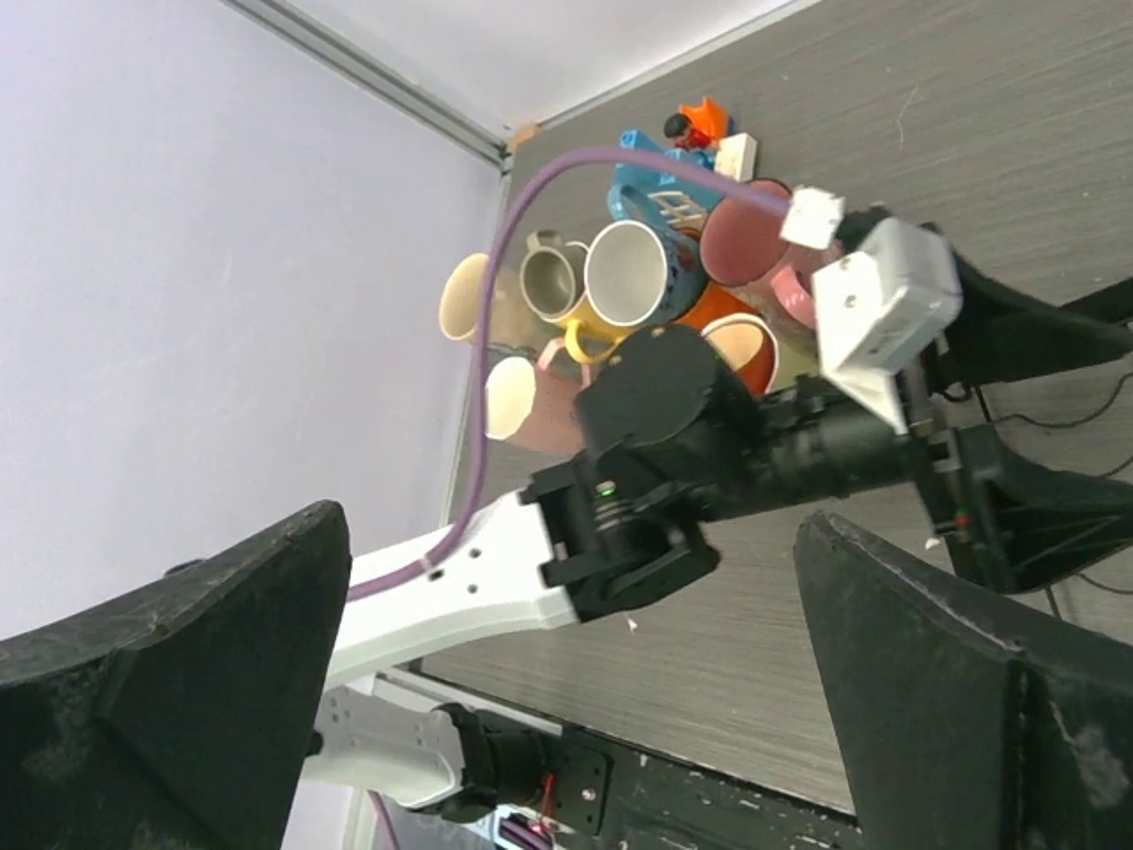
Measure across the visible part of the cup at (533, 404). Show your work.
Actual size: about 8.5 cm
Endpoints: (533, 363), (533, 450)
Size in the image = 450 - 363 = 87 px
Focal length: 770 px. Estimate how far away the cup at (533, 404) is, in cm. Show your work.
Depth = focal length * actual size / size in the image = 770 * 8.5 / 87 = 75.2 cm
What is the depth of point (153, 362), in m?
0.799
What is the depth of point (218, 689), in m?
0.096
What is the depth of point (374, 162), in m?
0.984
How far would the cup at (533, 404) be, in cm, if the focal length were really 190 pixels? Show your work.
Depth = focal length * actual size / size in the image = 190 * 8.5 / 87 = 18.6 cm
